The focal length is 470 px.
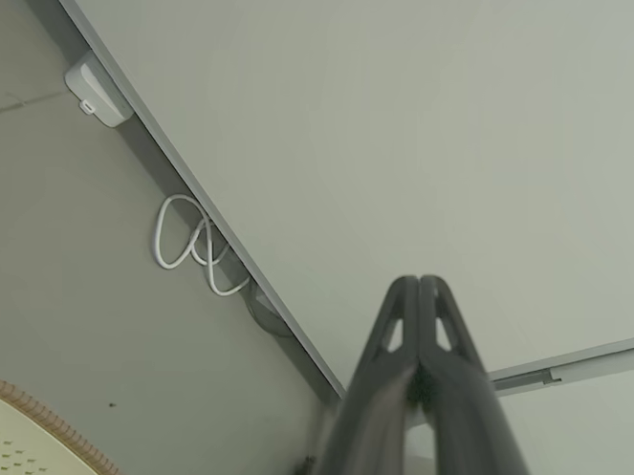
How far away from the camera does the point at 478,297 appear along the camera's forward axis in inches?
30.87

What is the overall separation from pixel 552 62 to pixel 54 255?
677 millimetres

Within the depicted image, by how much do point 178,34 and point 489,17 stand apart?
0.415 m

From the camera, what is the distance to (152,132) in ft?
2.553

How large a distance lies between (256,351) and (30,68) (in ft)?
1.795

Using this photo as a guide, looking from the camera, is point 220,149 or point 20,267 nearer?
point 20,267

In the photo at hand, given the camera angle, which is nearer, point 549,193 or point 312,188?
point 549,193

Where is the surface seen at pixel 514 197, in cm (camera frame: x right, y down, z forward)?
(30.1, -6.4, 67.6)

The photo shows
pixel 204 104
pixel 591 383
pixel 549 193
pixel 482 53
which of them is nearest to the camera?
pixel 482 53

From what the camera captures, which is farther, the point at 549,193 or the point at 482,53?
the point at 549,193

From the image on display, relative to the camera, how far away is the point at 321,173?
0.743 metres

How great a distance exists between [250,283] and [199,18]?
1.549 ft

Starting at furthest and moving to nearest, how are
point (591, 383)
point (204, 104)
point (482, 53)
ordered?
1. point (591, 383)
2. point (204, 104)
3. point (482, 53)

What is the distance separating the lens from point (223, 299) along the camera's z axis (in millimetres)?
889

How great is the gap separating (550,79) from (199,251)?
0.632 metres

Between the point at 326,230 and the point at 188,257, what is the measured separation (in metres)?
0.236

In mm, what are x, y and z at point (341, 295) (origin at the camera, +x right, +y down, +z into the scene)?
(46, 105, 855)

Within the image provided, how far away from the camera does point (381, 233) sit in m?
0.769

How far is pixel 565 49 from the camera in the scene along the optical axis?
1.838 feet

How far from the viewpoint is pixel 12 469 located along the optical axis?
17.62 inches

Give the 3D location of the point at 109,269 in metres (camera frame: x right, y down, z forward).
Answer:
(-0.276, 0.044, 0.716)

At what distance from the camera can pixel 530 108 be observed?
608mm

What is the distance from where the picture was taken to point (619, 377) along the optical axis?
78.9cm
